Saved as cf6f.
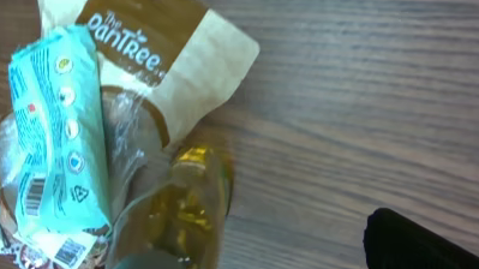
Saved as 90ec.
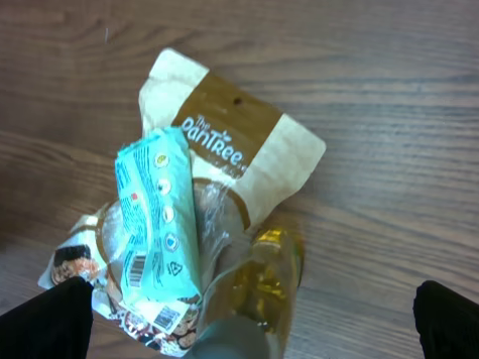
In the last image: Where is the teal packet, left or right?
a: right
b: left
b
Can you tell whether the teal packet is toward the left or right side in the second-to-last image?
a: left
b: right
a
